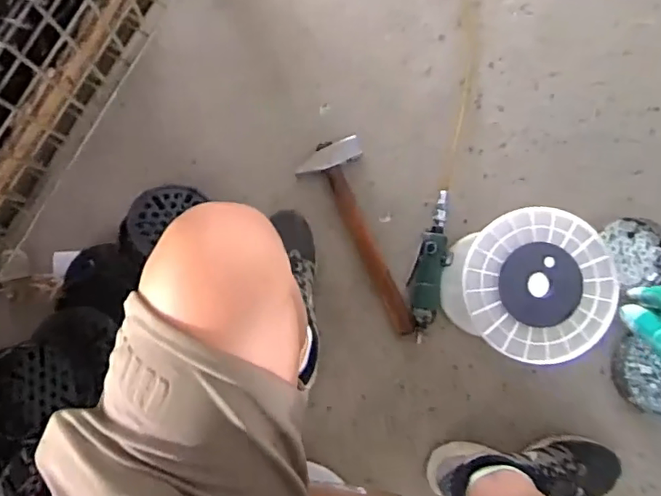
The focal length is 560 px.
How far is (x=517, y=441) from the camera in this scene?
0.893 metres

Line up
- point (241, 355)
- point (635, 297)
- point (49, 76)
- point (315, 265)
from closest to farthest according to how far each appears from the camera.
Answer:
point (241, 355)
point (635, 297)
point (49, 76)
point (315, 265)

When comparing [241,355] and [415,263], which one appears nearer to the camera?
[241,355]

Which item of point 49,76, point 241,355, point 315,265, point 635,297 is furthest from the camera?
point 315,265

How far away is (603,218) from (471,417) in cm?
38.5

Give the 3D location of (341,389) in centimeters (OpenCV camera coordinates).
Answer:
(1.7, 22.3, 88.0)

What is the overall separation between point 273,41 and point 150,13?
21.0 cm

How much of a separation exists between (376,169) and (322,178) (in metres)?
0.089

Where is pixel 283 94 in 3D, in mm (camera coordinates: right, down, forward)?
(-77, -255, 922)

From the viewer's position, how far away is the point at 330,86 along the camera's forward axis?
3.005ft

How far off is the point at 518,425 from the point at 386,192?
0.430 metres

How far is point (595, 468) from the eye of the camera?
86.7 centimetres

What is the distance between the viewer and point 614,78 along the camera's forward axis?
890 mm

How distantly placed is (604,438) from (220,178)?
2.445ft

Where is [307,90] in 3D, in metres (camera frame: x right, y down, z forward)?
(-0.037, -0.260, 0.919)

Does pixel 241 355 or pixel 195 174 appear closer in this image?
pixel 241 355

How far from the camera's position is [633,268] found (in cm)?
88.5

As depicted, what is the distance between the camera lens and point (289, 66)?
3.030 feet

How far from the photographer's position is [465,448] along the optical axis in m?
0.850

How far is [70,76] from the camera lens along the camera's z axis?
687 millimetres

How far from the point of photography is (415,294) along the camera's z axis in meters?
0.889

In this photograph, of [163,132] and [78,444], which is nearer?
[78,444]

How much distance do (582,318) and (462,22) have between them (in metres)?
0.529
